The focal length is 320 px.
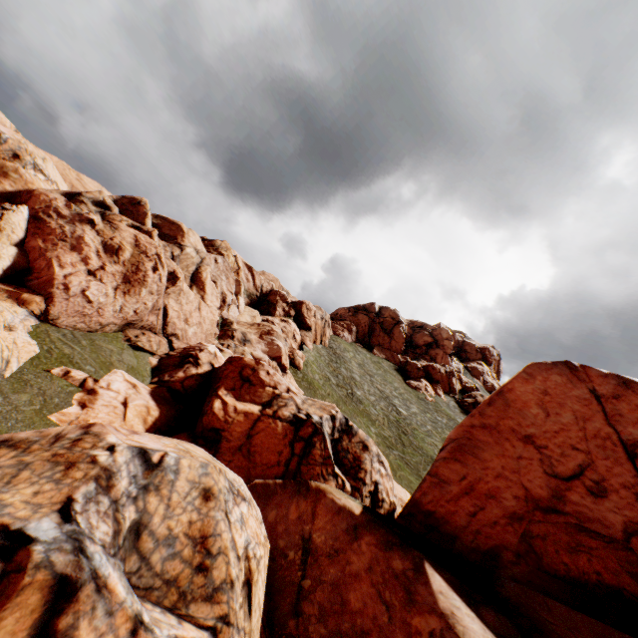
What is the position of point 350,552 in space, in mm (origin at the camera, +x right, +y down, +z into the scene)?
(999, 7437, 10148)

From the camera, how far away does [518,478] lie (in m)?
14.6

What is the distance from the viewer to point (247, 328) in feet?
108

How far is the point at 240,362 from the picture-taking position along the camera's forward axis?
55.9 ft

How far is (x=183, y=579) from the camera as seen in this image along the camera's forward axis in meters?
6.20

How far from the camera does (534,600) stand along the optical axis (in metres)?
10.2

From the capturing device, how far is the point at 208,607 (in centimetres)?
612

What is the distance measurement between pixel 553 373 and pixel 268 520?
16174 millimetres

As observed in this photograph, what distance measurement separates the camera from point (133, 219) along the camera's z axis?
70.5 ft

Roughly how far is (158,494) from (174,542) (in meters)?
0.99

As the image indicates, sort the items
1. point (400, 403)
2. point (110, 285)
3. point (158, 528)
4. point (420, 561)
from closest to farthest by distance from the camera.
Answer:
1. point (158, 528)
2. point (420, 561)
3. point (110, 285)
4. point (400, 403)

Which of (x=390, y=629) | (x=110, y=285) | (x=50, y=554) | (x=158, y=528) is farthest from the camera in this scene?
(x=110, y=285)

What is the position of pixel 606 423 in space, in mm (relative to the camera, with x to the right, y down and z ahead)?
(13594, 4924, 15078)

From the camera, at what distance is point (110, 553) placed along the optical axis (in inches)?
204

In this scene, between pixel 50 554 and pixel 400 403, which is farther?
pixel 400 403

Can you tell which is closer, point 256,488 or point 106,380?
point 256,488

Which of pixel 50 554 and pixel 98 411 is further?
pixel 98 411

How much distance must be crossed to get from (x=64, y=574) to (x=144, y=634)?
159cm

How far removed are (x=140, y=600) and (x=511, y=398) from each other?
17.2 meters

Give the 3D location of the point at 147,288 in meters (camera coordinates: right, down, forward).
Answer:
(-9.40, -1.66, 17.44)

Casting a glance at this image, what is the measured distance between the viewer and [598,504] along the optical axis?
44.4 ft

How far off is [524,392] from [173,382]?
18.0 metres

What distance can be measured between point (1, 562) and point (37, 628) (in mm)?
961
